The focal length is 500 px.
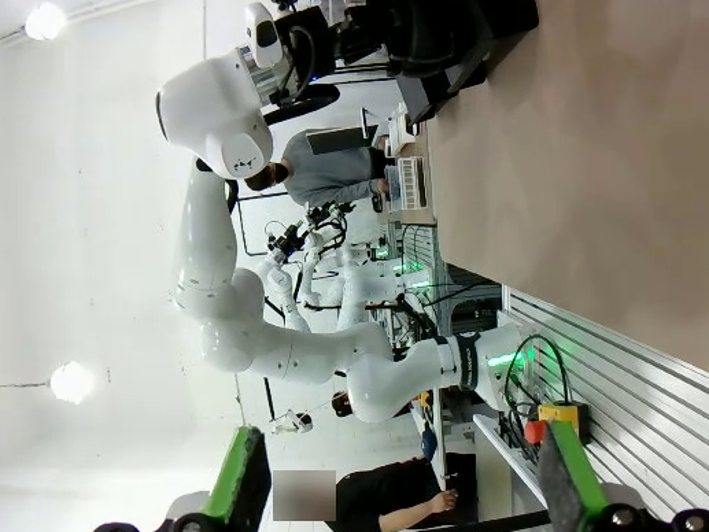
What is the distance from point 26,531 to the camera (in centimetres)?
316.8

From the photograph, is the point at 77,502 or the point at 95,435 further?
the point at 95,435

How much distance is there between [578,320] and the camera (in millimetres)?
775

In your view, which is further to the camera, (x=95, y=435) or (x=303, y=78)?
(x=95, y=435)

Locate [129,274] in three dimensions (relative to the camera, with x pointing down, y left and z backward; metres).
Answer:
(0.066, 2.367, -4.863)

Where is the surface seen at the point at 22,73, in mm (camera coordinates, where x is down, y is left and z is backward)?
(-2246, 3802, -4478)

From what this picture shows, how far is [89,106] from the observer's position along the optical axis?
4.726 m

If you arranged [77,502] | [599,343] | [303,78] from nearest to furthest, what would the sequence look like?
1. [303,78]
2. [599,343]
3. [77,502]

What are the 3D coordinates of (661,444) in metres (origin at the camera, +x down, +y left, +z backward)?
(0.227, -0.396, -0.524)

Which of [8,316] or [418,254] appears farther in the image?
[8,316]

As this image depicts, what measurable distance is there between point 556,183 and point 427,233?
1732 millimetres

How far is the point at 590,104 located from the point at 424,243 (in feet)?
6.356

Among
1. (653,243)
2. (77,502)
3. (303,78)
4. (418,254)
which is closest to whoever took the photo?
(653,243)

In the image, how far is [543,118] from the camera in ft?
1.767

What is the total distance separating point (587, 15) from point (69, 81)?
576.1 cm

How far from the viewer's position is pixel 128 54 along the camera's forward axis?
15.850ft

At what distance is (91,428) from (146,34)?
14.612 feet

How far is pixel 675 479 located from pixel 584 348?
299 millimetres

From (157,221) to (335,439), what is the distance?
2860 mm

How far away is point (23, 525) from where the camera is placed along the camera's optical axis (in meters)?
3.235

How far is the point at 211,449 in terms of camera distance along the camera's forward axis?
15.291 ft

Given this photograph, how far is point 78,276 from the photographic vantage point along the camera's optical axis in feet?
15.645

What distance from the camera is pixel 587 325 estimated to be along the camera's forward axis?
743 millimetres
